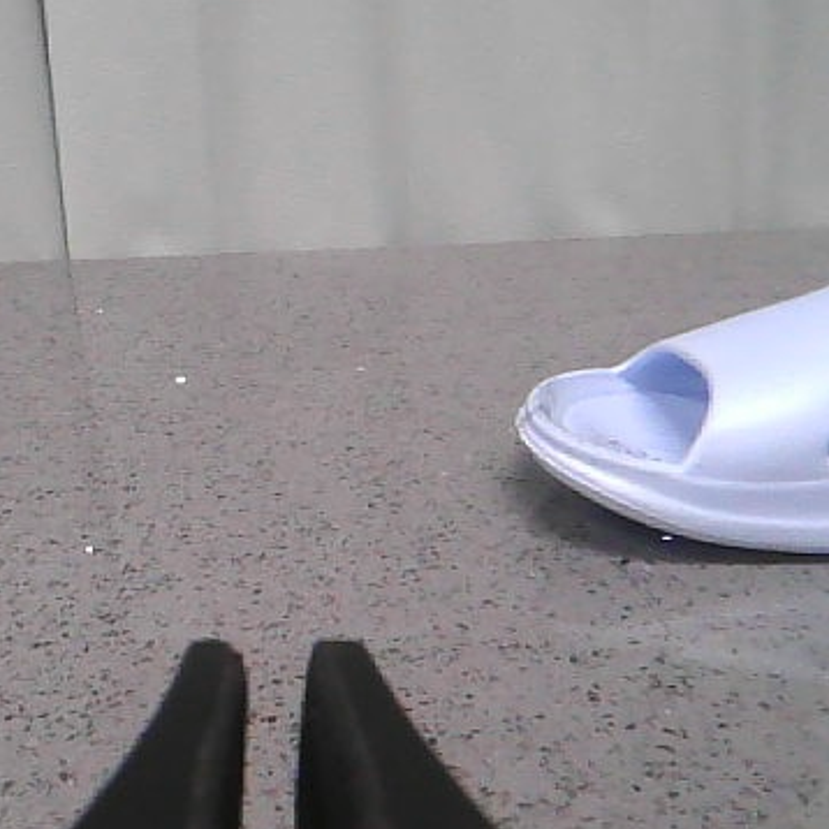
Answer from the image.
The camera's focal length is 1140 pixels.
<question>How far does the slipper lie from the point of view of this shot? Report lengths in m. Leave out the unit.</question>
<answer>0.303</answer>
<question>In the photo, does the slipper appear to the left of the hand? Return a boolean.</question>
<answer>false</answer>
